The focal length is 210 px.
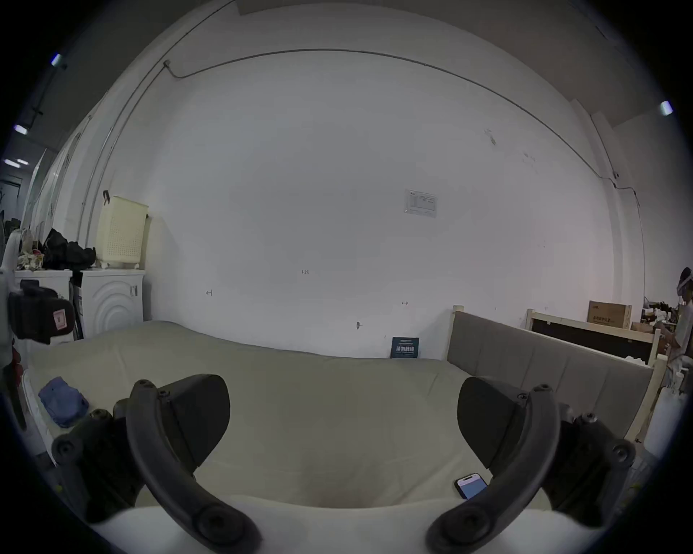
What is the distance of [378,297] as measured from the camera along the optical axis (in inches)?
47.92

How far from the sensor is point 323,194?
3.939 ft

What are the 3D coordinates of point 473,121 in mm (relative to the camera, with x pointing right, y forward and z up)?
(1144, 1256, 1408)

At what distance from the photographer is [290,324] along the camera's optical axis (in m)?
1.185

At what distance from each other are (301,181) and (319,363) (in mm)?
1082

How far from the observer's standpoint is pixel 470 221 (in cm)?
125.1

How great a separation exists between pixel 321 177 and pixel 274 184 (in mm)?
302

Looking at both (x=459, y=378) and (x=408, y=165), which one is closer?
(x=459, y=378)

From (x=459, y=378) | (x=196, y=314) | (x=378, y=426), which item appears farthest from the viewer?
(x=196, y=314)

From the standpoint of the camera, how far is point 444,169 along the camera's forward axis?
124.1cm

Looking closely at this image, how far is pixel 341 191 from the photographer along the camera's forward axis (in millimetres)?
1206

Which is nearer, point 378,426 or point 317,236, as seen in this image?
point 378,426

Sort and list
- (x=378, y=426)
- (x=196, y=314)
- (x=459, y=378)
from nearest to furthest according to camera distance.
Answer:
(x=378, y=426) → (x=459, y=378) → (x=196, y=314)

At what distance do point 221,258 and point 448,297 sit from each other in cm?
150.1

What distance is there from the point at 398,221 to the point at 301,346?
978mm

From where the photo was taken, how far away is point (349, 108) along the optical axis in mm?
1201

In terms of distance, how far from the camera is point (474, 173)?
1254 millimetres

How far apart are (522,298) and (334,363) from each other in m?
1.556

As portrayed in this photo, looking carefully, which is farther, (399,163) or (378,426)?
(399,163)

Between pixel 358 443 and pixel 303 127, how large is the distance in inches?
68.24

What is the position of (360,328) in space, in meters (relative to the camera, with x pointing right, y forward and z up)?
(0.082, 1.209, -0.306)

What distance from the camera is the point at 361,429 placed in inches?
20.24

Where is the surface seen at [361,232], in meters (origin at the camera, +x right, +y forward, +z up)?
(0.091, 1.213, 0.271)
